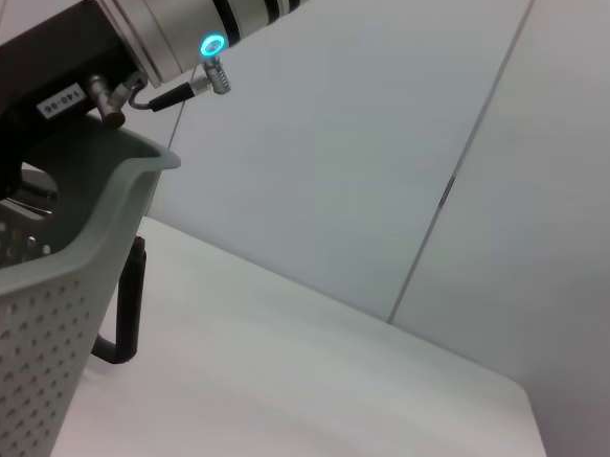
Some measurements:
Quick check: how far is the surface at column 296, row 336 from the surface at column 354, row 436 (centimetres)?

Straight line: 18.6 cm.

What distance separates the surface at column 20, row 395 from the surface at column 300, row 303 (centimetres)?

About 57.8 cm, straight-line.

Ranking the surface at column 413, row 426 and the surface at column 20, row 395 by distance from the camera, which comes out farther?

That's the surface at column 413, row 426.

